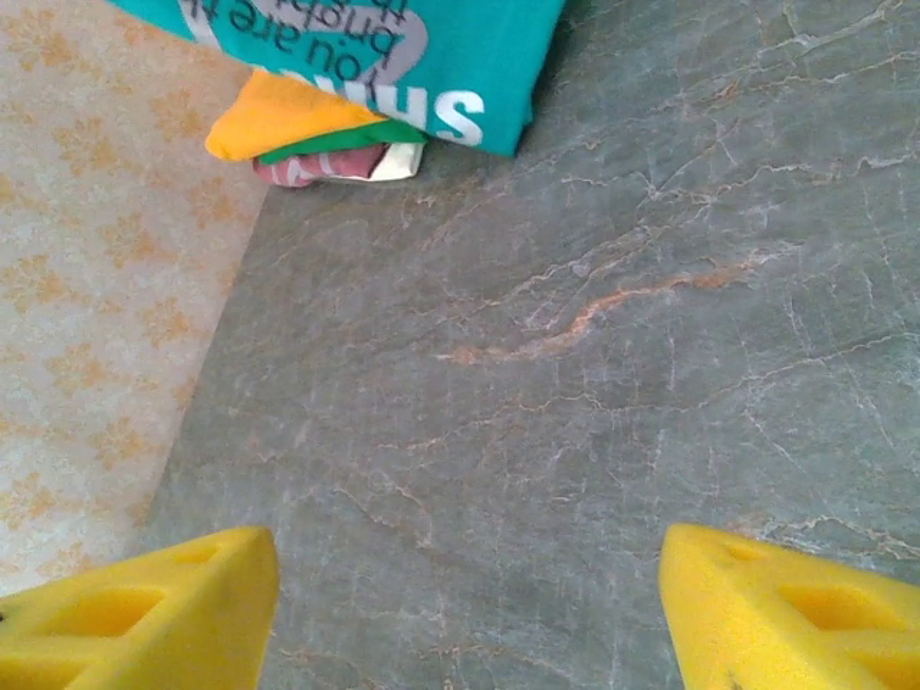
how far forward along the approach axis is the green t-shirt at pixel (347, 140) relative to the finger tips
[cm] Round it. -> 37
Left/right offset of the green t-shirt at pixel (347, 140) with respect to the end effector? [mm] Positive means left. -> +89
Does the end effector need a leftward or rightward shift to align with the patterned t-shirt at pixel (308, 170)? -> left
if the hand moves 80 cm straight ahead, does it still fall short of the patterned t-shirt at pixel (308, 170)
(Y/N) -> N
